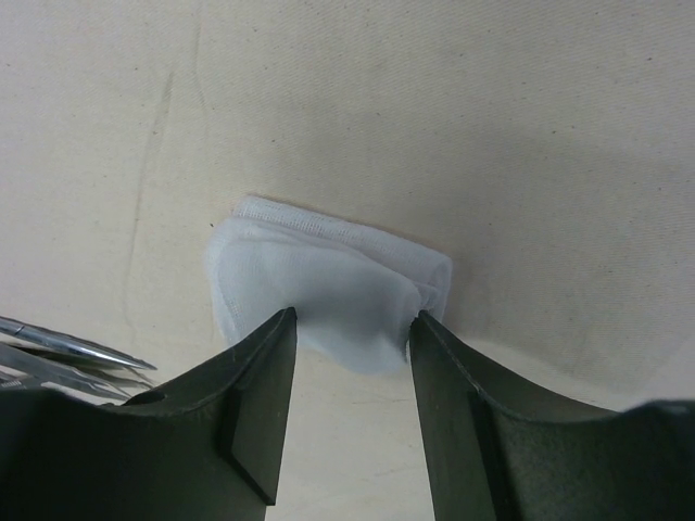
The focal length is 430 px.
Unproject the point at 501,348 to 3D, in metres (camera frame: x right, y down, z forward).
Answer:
(0.049, 0.027, 0.143)

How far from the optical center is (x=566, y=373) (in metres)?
0.142

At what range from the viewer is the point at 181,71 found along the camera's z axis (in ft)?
0.386

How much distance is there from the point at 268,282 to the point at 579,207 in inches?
3.86

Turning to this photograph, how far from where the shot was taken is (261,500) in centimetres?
9.8

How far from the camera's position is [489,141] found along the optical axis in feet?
0.349

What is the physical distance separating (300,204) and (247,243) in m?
0.024

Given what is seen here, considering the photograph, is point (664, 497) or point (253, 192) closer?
point (664, 497)

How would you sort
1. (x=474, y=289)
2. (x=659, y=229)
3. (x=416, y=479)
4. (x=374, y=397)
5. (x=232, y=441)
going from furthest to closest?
(x=416, y=479)
(x=374, y=397)
(x=474, y=289)
(x=659, y=229)
(x=232, y=441)

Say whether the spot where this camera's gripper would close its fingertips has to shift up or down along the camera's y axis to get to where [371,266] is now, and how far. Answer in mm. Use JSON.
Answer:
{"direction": "up", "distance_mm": 18}

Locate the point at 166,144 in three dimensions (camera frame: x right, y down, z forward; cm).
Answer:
(-5.9, -3.8, 13.3)

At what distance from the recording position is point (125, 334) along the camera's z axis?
19.7 cm

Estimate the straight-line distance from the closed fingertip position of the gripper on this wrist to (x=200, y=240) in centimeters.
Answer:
6.1

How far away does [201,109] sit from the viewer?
0.123 meters

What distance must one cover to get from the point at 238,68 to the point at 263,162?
2.6cm

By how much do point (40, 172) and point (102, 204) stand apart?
1.00 inches

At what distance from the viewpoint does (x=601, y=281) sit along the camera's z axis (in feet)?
0.392

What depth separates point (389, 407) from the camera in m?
0.177

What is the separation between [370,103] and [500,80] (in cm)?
3.1

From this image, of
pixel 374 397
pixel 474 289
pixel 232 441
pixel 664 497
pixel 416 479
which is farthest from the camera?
pixel 416 479

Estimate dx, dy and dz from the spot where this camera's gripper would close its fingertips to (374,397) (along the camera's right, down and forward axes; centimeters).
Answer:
(0.9, 3.6, 2.7)

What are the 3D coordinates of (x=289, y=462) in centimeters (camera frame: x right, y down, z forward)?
(-3.5, 10.4, 22.5)

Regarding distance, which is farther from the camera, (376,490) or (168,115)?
(376,490)

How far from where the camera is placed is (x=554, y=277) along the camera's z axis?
0.402 ft

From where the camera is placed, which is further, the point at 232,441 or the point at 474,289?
the point at 474,289

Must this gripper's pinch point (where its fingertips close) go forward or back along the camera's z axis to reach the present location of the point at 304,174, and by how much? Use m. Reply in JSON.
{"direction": "back", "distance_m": 0.024}

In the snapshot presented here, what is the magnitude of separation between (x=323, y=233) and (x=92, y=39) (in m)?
0.085
